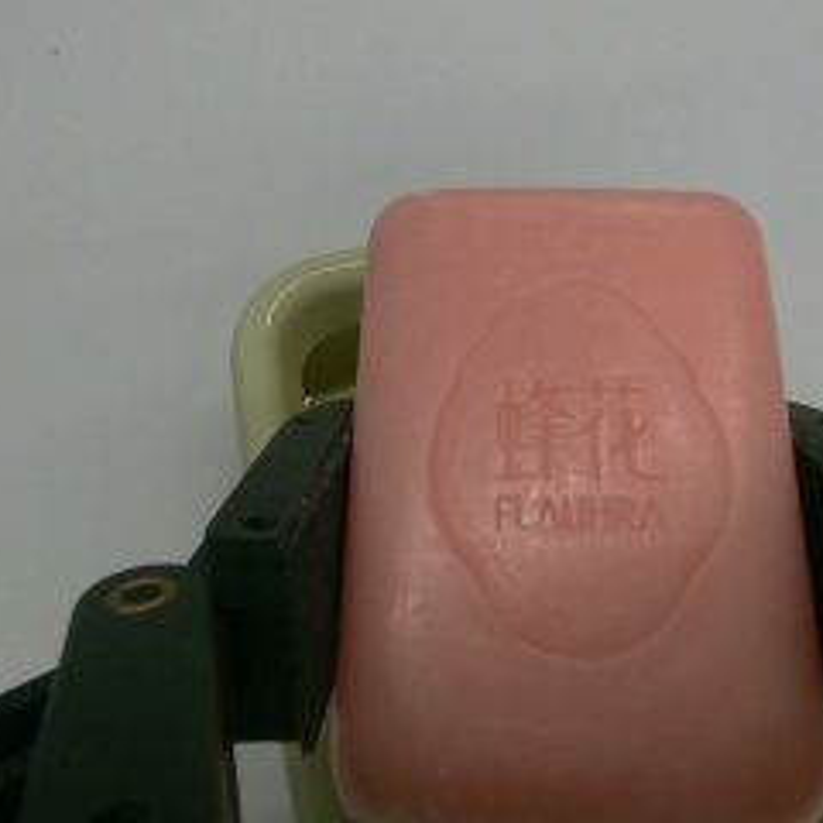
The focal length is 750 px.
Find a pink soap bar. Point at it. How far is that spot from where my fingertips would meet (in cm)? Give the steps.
Where the fingertips would meet: pixel (543, 461), depth ≈ 11.4 cm
Pink soap bar: pixel (584, 670), depth ≈ 6.8 cm
Ahead = object depth - fingertip depth = 6.8 - 11.4 = -4.6 cm
Right of the fingertips ≈ 0.0 cm
Down from the fingertips ≈ 1.6 cm
Straight-line distance = sqrt(ahead^2 + right^2 + down^2) = sqrt((-4.6)^2 + 0.0^2 + 1.6^2) = 4.9 cm
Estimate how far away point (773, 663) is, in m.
0.070
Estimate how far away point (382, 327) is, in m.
0.081
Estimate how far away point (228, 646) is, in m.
0.068
